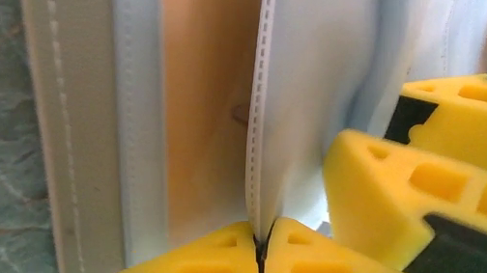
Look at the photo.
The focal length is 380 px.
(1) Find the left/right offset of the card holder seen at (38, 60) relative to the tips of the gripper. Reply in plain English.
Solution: For the card holder seen at (38, 60): 4 centimeters to the left.
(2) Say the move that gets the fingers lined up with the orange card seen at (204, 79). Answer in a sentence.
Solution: Correction is 1 centimeter to the left and 4 centimeters up.
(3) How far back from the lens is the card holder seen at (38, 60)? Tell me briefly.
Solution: Close to 6 centimeters.
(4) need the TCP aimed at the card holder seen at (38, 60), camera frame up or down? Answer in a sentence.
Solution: Go up.
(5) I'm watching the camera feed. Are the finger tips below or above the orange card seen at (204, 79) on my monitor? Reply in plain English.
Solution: The finger tips appear below the orange card seen at (204, 79) in the photo.
